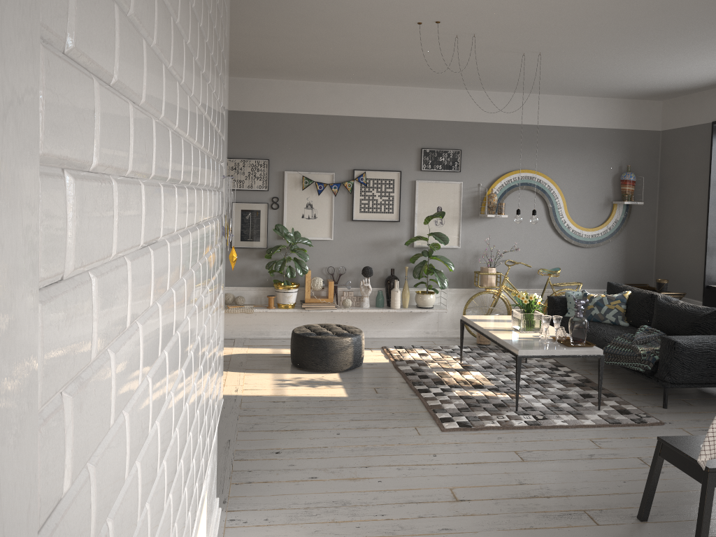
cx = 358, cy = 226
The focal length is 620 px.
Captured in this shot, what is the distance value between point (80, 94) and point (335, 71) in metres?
6.09

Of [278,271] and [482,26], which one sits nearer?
[482,26]

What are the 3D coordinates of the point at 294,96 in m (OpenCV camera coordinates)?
(-0.73, -1.51, 7.16)

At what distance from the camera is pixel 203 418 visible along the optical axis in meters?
2.19

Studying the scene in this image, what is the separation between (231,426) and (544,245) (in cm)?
475

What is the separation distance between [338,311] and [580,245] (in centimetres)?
316

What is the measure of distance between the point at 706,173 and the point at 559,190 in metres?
1.61

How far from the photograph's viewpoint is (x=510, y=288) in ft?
24.4

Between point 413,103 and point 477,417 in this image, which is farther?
point 413,103

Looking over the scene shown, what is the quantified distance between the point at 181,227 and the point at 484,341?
19.9 feet

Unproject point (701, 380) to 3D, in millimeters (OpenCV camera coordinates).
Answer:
(2810, 1263, 5058)

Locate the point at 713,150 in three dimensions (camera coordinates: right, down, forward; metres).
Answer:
(3.96, -0.84, 6.88)

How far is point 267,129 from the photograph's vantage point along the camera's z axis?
713 cm

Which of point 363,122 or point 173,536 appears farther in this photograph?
point 363,122

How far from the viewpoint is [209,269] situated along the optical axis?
2266mm

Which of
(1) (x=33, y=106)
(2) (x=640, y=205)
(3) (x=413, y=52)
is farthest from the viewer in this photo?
(2) (x=640, y=205)

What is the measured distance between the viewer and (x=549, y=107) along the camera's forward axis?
25.0 feet

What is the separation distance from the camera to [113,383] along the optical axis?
0.87 meters

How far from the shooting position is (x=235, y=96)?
23.2ft

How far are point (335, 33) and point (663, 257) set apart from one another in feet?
17.1

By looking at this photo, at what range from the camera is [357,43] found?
5.37m

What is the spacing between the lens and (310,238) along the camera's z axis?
7.24 meters

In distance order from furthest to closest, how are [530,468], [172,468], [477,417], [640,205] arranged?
1. [640,205]
2. [477,417]
3. [530,468]
4. [172,468]
